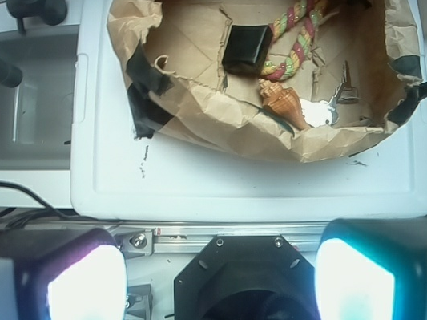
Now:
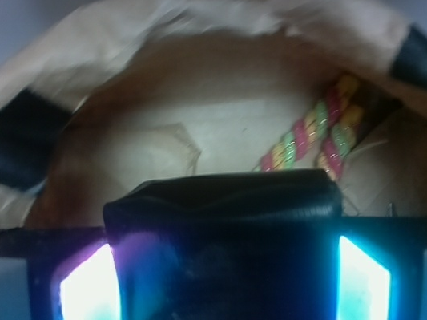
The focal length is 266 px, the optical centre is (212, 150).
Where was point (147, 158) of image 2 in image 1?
[201, 20]
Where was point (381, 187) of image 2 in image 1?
[339, 50]
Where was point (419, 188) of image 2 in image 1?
[362, 52]
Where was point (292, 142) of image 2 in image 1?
[286, 16]
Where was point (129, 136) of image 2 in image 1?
[192, 8]
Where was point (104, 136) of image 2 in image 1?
[178, 7]
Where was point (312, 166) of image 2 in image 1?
[297, 33]
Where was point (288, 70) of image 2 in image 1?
out of view
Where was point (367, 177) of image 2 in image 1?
[330, 44]
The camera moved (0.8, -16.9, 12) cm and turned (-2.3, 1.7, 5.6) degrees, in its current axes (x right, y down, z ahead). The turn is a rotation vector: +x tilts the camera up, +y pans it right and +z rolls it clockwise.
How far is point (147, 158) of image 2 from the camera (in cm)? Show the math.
Match in image 1: (201, 20)
Lens distortion: small
Corrected for the turn = (201, 20) rotated by (2.3, -1.7, -5.6) degrees = (179, 8)
Parallax in y = 8 - 158 = -150 px
Pixels from centre = 8 - 150 = -142 px
Depth = (focal length * move down - pixels from centre * move ahead) / parallax = (266 * (-16.9) - (-142) * 12) / (-150) = (-4495.4 - (-1704)) / (-150) = -2791.4 / (-150) = 18.6 cm
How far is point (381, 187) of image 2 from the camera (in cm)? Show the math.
Match in image 1: (339, 50)
Lens distortion: too large to triangulate
Depth: about 18.2 cm
